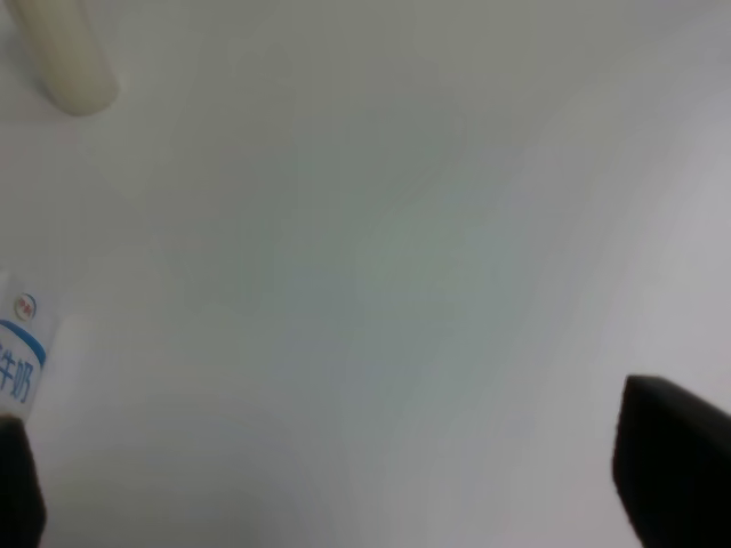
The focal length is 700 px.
Operator: Which is the more distant of pixel (450,211) and pixel (147,23)?
A) pixel (147,23) B) pixel (450,211)
Robot: A) pixel (147,23)
Operator: Please tell me the depth of pixel (672,267) as seen from the camera.
A) 0.888 metres B) 1.774 metres C) 0.445 metres
Robot: C) 0.445 metres
Operator: please estimate depth for pixel (514,369)
A) 0.280 metres B) 0.410 metres
Robot: B) 0.410 metres
Operator: does pixel (498,252) exceed 0.3 metres in distance from the camera
A) No B) Yes
Robot: B) Yes
Operator: What's the distance to pixel (387,196) from the camera position?
A) 0.491 metres B) 1.234 metres C) 0.778 metres
Robot: A) 0.491 metres
